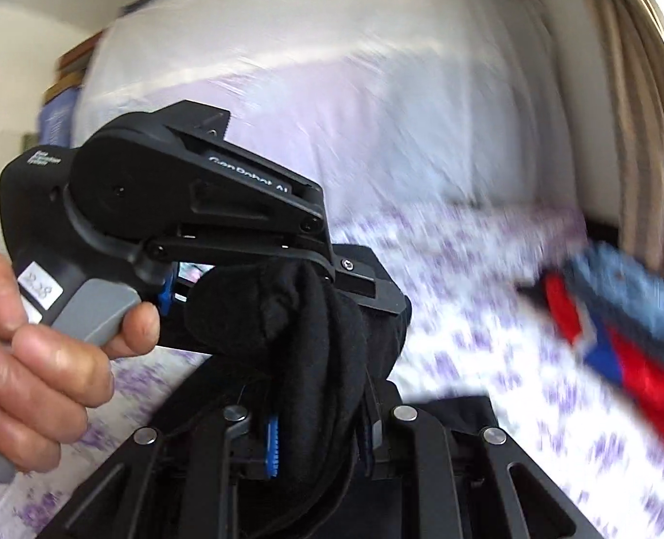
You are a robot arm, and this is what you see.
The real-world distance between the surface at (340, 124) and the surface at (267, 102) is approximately 24.7 cm.
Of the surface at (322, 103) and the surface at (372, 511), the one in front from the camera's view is the surface at (372, 511).
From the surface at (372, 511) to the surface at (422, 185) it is 83.2 cm.
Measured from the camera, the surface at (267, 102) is 83.3 cm away.
